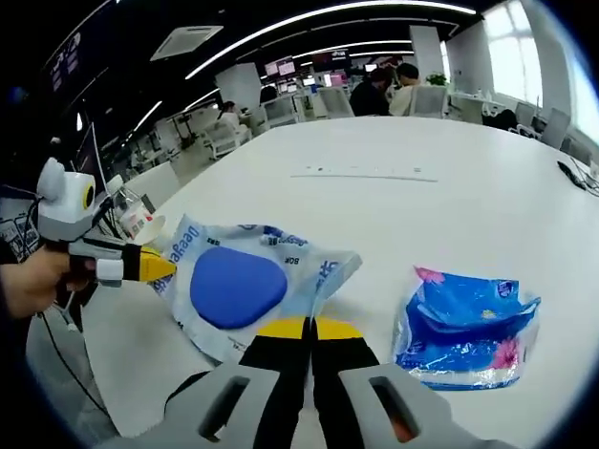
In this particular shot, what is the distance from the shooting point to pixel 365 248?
221 mm

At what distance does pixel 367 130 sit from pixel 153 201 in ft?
6.189

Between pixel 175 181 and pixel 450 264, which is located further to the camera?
pixel 175 181

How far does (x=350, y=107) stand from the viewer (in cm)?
164.4

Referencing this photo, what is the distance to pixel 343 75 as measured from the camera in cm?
250.0

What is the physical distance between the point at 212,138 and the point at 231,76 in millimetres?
3514

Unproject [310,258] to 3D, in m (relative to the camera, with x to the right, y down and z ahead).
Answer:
(0.008, 0.026, 0.153)

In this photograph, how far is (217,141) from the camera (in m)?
2.579

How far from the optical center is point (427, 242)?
200 millimetres

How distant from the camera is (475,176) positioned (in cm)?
26.9

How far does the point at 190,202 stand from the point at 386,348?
21.22 inches

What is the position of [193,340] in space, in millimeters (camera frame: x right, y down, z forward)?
(-99, 106, 144)

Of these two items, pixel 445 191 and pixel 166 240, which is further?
pixel 445 191

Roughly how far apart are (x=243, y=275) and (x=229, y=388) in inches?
4.73

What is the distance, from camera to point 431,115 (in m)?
1.411

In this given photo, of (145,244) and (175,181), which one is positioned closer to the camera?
(145,244)

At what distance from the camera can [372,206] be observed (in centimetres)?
27.7

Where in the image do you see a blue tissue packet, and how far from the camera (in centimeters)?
(465,330), 9.4 centimeters
